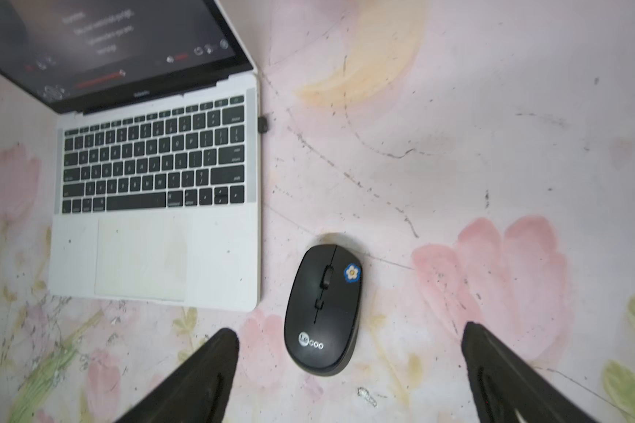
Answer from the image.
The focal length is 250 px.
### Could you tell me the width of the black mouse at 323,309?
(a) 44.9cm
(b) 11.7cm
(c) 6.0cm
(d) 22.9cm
c

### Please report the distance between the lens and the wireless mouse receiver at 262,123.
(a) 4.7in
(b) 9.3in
b

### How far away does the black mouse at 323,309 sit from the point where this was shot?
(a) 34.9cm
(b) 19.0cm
b

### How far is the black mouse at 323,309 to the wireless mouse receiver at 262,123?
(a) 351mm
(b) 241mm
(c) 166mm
c

